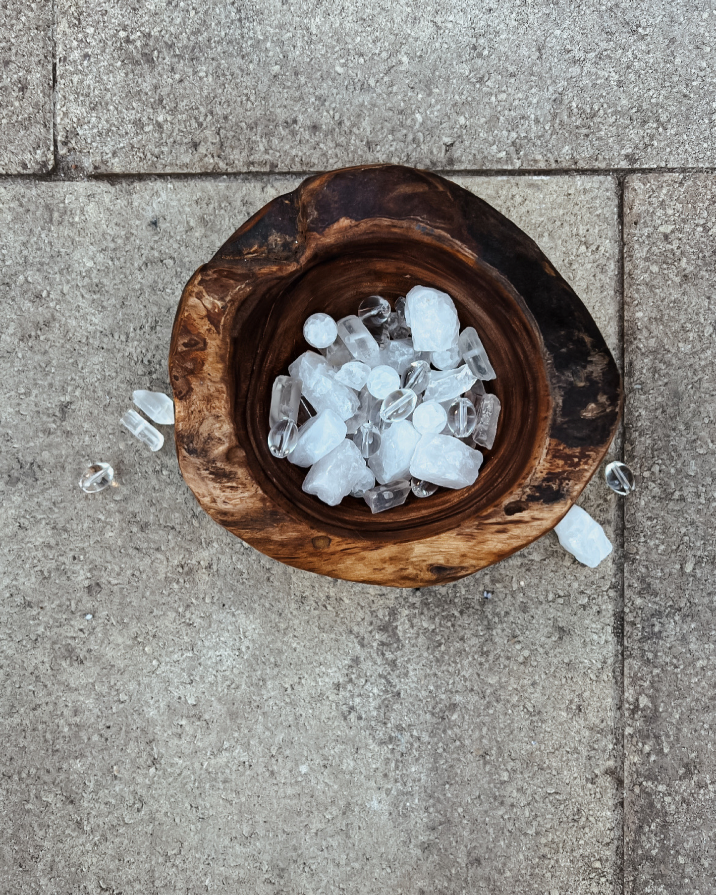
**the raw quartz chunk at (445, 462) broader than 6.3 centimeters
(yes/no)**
no

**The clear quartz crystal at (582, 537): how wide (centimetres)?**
Something like 2.9 centimeters.

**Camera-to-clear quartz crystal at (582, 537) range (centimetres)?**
It's roughly 61.2 centimeters from the lens.

